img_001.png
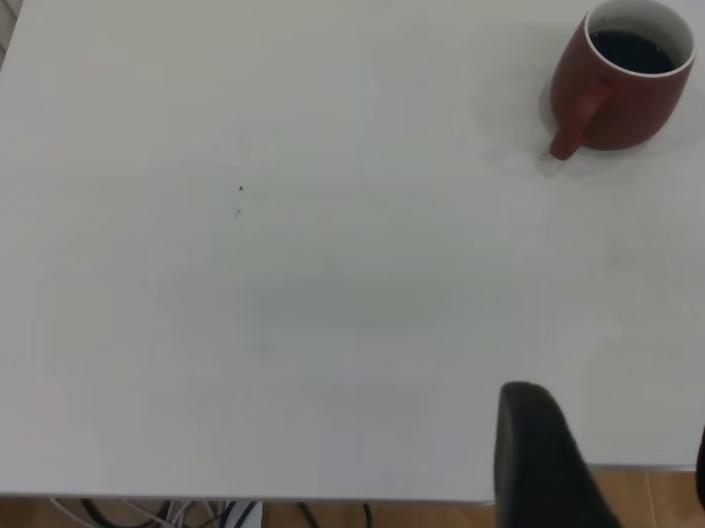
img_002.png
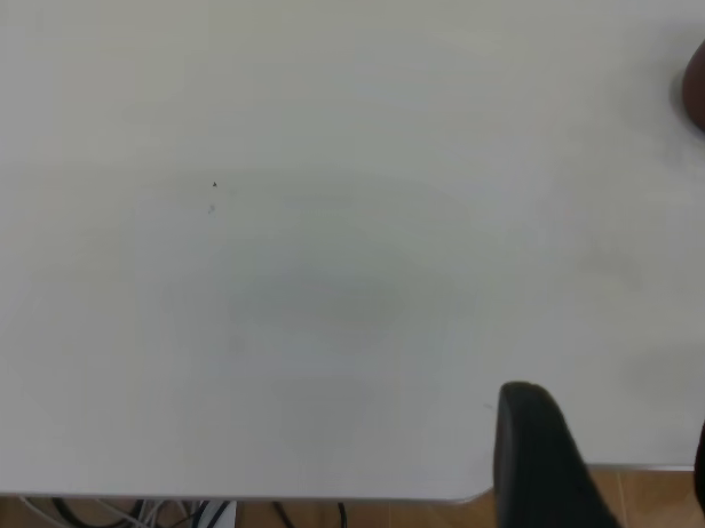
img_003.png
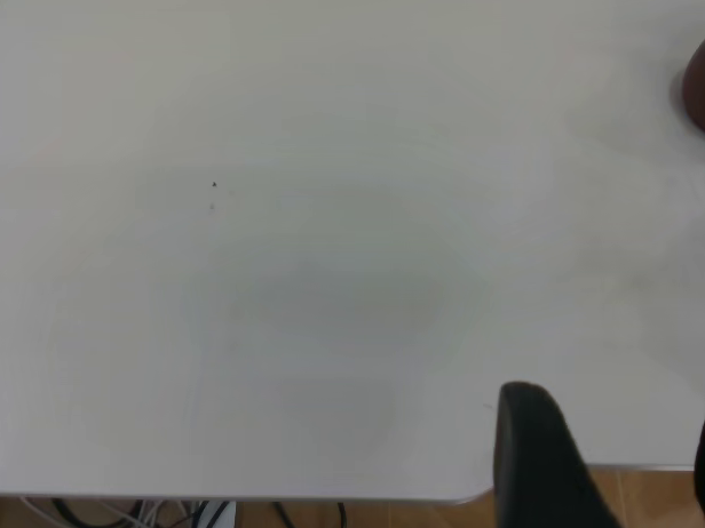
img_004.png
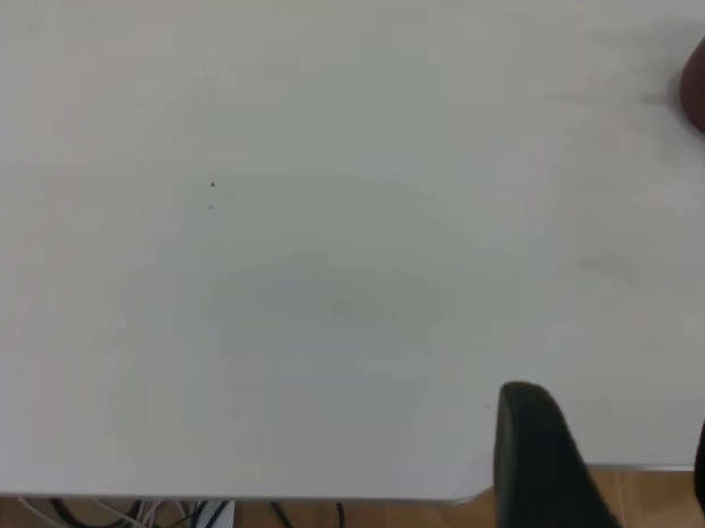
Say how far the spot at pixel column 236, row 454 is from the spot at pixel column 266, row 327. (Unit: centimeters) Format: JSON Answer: {"answer_cm": 9.0}
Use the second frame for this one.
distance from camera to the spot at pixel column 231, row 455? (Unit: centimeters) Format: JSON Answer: {"answer_cm": 46.5}
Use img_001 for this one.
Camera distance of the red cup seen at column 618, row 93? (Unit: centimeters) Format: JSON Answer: {"answer_cm": 49.4}
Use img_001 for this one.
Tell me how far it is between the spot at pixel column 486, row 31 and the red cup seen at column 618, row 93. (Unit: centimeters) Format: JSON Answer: {"answer_cm": 16.6}
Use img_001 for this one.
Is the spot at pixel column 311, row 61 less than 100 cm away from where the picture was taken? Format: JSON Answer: {"answer": true}
